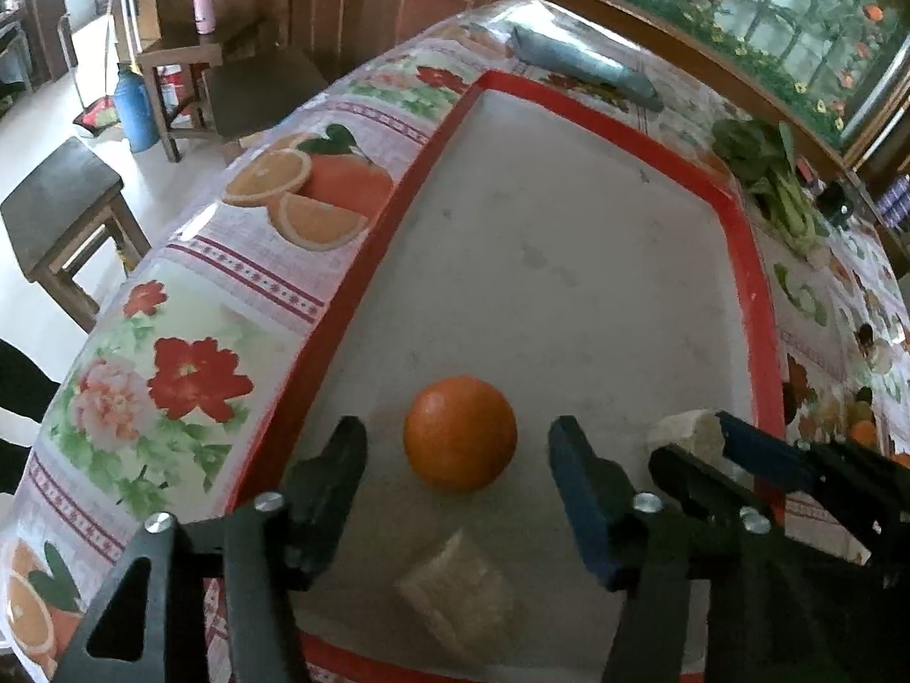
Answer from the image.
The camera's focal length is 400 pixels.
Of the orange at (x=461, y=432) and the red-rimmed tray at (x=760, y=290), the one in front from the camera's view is the orange.
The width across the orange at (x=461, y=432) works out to 33 mm.
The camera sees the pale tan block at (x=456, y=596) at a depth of 87 mm.
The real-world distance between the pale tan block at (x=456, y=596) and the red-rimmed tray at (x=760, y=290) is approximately 222 mm.
